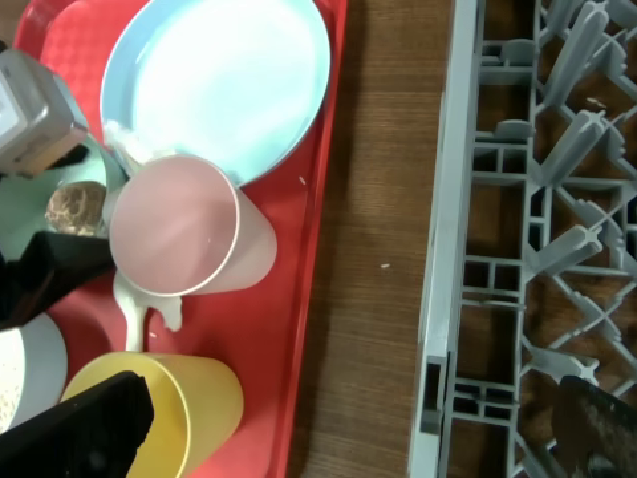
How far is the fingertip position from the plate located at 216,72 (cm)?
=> 30.9 centimetres
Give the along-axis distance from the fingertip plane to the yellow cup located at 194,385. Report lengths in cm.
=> 10.0 centimetres
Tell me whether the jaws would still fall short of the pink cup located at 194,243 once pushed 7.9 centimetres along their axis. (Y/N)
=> Y
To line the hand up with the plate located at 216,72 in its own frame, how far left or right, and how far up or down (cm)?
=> 10.4 centimetres left and 5.0 centimetres up
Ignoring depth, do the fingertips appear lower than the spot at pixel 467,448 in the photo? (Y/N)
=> N
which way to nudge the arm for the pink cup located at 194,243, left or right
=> Left
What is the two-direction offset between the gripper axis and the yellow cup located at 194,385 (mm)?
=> 81 millimetres left and 93 millimetres down
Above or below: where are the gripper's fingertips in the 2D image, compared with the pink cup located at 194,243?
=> Below
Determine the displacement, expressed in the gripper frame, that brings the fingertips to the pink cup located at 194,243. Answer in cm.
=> 10.5 centimetres left, 5.3 centimetres down and 19.1 centimetres forward
